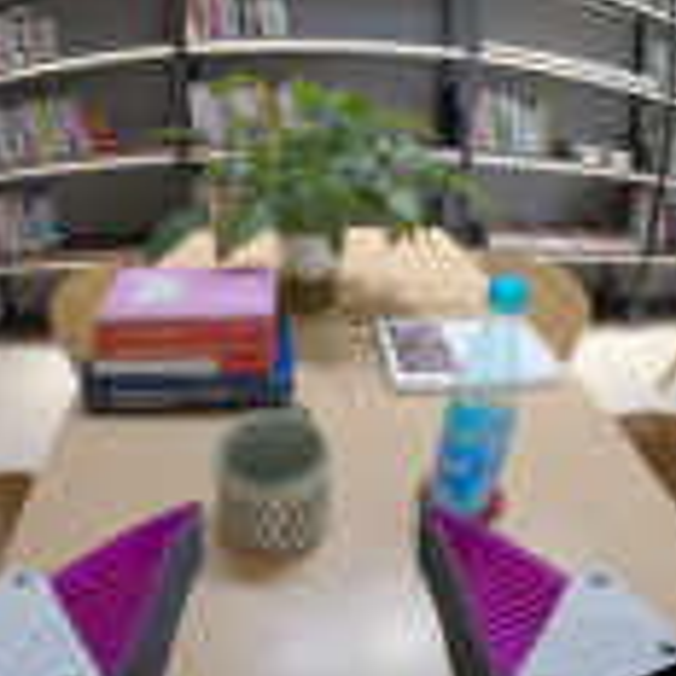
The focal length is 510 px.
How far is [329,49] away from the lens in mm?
1656

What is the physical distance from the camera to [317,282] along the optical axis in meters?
0.795

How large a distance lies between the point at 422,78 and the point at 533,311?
1.391 metres

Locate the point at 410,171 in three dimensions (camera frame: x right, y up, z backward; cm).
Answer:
(10.1, 22.4, -66.1)

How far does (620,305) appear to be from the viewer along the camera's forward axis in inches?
100.44

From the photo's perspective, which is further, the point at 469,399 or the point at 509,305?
the point at 469,399

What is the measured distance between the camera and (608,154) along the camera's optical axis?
196.9 centimetres

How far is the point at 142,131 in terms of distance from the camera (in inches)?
75.91

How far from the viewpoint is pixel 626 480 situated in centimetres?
48.9

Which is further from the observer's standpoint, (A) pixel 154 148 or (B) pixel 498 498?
(A) pixel 154 148

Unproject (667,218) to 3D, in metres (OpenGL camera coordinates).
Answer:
(1.744, 0.597, -2.207)

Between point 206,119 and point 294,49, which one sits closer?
point 294,49

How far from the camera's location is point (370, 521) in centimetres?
45.4

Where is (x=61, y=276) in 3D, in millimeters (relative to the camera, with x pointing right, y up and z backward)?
(-1371, 295, -2258)

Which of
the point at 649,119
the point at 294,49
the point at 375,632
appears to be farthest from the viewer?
the point at 649,119

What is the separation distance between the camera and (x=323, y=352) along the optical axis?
0.714 metres

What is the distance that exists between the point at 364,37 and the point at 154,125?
963 mm

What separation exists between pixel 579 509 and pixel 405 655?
0.242 meters

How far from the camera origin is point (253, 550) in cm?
41.7

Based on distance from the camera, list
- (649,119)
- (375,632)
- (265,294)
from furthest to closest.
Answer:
1. (649,119)
2. (265,294)
3. (375,632)

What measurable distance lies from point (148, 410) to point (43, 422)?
1399 mm

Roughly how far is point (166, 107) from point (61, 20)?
0.654 metres

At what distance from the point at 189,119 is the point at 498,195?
4.718 ft
